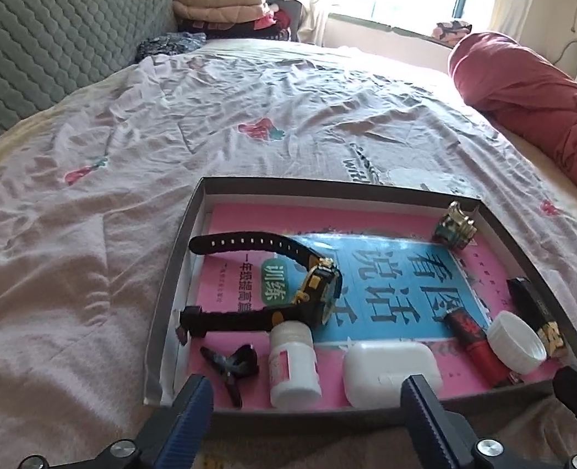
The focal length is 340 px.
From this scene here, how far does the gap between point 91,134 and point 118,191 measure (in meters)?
0.215

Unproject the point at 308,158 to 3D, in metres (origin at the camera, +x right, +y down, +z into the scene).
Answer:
(0.026, -0.103, 0.449)

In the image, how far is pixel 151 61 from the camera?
0.801 meters

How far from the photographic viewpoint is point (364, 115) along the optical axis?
0.600 metres

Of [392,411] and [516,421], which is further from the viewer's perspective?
[516,421]

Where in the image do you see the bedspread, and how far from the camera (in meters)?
(105, 199), 0.316 meters

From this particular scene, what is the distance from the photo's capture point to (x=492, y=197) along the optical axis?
1.435 feet

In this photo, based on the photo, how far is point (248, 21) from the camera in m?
1.565

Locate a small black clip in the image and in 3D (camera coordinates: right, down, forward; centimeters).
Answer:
[231,362], at (-3.3, 7.1, 17.9)

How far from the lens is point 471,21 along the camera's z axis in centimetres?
257.0

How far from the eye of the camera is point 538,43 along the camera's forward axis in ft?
7.413

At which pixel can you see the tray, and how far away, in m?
(162, 332), 0.183 m

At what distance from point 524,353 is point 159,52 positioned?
1393 millimetres

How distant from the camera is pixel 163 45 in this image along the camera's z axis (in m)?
1.135

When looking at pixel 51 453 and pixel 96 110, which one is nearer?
pixel 51 453

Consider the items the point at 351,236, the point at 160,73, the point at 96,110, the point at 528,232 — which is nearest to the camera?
the point at 351,236

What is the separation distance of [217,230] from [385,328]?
16.4 centimetres

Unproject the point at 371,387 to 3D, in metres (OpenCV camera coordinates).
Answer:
(0.044, 0.081, 0.164)

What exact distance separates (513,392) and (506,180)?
1.531 feet

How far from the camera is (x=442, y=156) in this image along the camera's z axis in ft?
1.733

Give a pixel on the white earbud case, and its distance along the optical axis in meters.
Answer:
[392, 373], 0.171 meters

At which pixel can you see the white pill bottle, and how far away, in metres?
[293, 362], 0.168 metres
